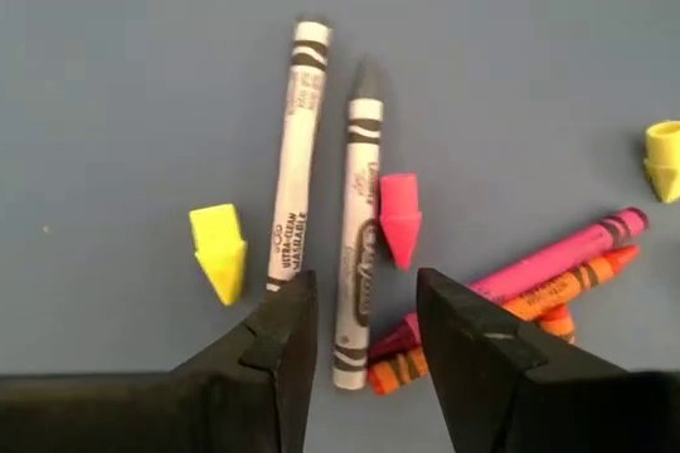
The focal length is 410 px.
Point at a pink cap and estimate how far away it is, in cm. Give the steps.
Pixel: (399, 217)
Edges: (400, 174), (400, 268)
Span in the image = 268 - 174 = 94 px
True span ≈ 2.6 cm
Depth = focal length * true span / span in the image = 410 * 2.6 / 94 = 11.3 cm
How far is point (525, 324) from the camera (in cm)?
7.3
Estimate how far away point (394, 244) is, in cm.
10.9
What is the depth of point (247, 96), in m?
0.11
